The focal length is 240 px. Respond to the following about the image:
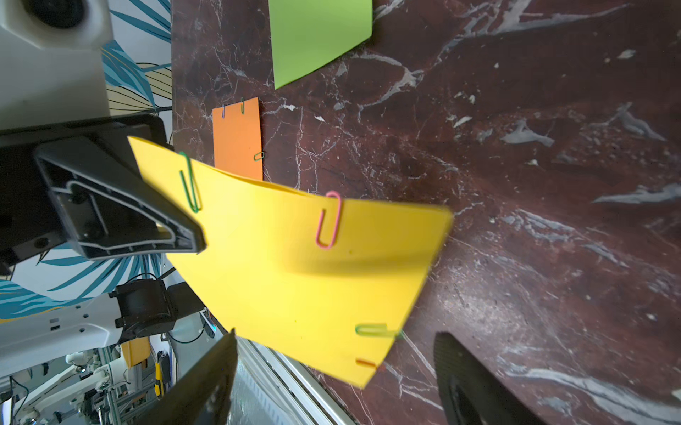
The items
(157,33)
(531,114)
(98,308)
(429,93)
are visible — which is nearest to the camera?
(531,114)

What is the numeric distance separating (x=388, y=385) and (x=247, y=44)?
0.427m

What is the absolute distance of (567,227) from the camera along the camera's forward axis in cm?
14.4

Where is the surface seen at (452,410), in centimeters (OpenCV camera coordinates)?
(4.1, 6.5, 8.3)

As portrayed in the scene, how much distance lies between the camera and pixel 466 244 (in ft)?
0.592

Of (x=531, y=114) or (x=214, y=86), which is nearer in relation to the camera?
(x=531, y=114)

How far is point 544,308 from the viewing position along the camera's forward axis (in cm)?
15.4

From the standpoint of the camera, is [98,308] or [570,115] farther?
[98,308]

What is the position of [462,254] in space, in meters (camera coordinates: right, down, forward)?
(0.098, 0.032, 0.183)

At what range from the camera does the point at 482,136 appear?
0.548ft

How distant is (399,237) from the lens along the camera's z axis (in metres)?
0.093

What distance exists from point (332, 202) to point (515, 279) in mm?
151

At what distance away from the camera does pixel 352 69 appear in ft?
0.750

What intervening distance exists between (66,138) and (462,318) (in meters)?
0.268

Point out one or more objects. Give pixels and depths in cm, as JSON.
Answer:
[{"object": "green clip", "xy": [190, 182], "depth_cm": 11.0}, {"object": "pink clip", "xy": [329, 221], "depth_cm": 9.7}]

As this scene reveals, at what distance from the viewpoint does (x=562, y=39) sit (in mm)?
137

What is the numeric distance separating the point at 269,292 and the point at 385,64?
0.194 m

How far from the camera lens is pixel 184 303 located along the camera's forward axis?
44.3 cm
